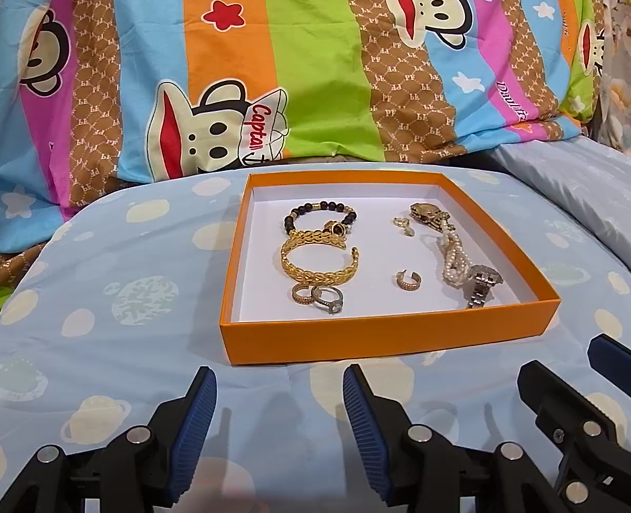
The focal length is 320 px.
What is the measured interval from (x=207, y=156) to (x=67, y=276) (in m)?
0.26

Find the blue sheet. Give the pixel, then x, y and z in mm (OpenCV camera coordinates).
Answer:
(31,346), at (-207, 62, 162)

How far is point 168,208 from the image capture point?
0.33m

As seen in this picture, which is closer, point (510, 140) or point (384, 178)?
point (384, 178)

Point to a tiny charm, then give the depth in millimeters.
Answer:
[404,224], 291 millimeters

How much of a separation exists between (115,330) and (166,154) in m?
0.32

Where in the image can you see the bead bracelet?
[320, 214]

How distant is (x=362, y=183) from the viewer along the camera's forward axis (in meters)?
0.33

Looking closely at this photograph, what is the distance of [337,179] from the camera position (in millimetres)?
328

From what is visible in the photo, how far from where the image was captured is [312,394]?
6.01 inches

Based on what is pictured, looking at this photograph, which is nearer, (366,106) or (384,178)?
(384,178)

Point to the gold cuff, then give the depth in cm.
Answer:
[319, 261], 24.5 cm

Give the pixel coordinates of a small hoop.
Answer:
(408, 279)

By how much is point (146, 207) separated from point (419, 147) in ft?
1.35

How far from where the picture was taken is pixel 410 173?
13.01 inches

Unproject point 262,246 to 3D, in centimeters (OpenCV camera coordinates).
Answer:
(-4.2, -0.8, 26.0)

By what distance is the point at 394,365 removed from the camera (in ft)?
0.55

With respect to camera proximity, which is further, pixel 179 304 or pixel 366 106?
pixel 366 106

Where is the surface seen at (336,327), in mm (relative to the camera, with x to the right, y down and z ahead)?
(10, 34, 153)

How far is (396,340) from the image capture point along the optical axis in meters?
0.16

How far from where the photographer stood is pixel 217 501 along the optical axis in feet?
0.34

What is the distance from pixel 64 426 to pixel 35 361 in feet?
0.22
